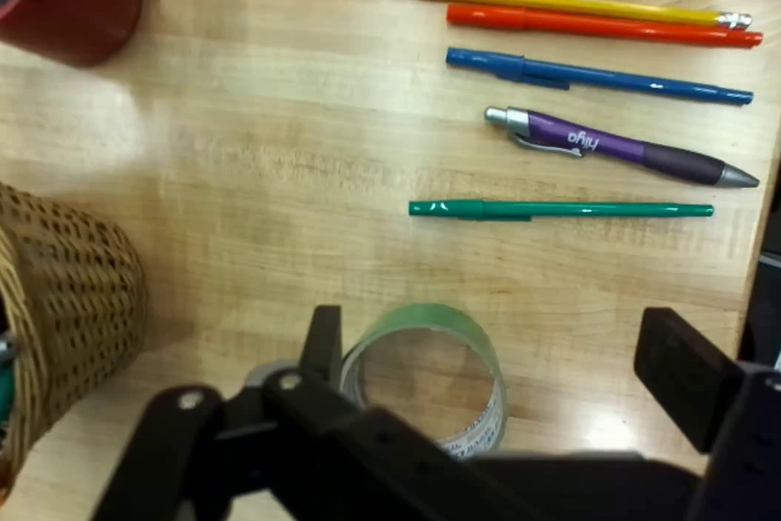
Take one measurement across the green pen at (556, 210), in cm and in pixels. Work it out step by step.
True size ≈ 15.4 cm
Endpoints: (409, 210), (714, 210)
Size in the image = 714 - 409 = 305 px
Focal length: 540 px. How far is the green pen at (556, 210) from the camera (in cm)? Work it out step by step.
Depth = focal length × true size / size in the image = 540 × 15.4 / 305 = 27.3 cm
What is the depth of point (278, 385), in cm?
11.1
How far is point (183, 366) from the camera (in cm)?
32.7
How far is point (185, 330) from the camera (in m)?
0.324
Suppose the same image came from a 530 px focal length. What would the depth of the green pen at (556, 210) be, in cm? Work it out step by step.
Depth = focal length × true size / size in the image = 530 × 15.4 / 305 = 26.8 cm
